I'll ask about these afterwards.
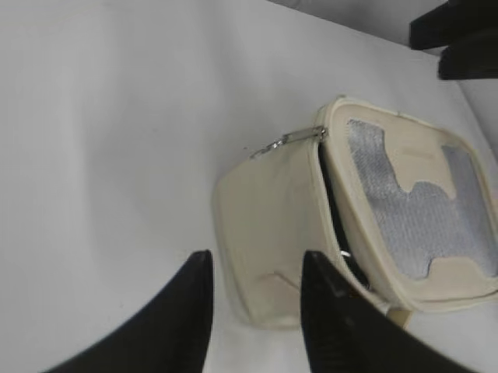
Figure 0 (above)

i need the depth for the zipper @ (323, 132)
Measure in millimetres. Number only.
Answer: 250
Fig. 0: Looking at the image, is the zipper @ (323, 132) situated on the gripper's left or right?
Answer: right
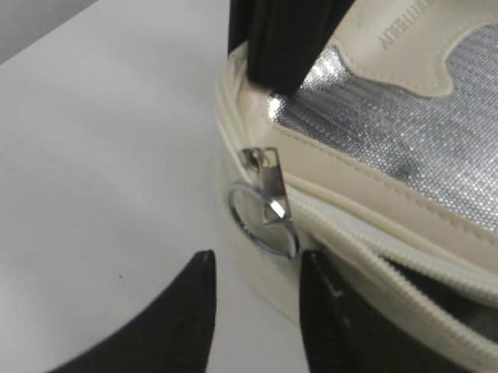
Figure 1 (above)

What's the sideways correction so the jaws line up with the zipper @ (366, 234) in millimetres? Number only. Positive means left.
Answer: -31
